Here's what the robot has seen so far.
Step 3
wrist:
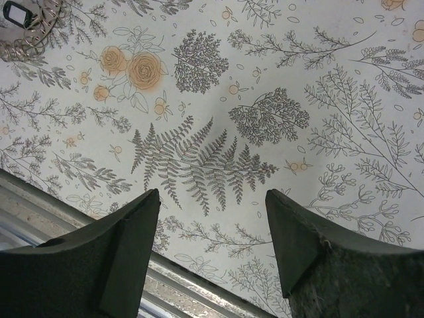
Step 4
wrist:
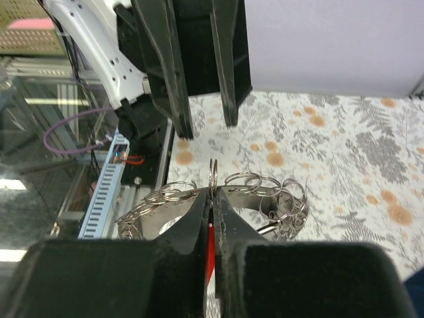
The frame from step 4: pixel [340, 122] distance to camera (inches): 26.0
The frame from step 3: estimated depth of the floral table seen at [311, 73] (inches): 9.4
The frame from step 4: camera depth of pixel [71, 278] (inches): 1.2
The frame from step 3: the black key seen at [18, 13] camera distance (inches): 11.8
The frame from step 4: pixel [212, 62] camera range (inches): 7.1
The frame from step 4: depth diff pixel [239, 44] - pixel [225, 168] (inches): -15.4
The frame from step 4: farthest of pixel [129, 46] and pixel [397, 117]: pixel [397, 117]
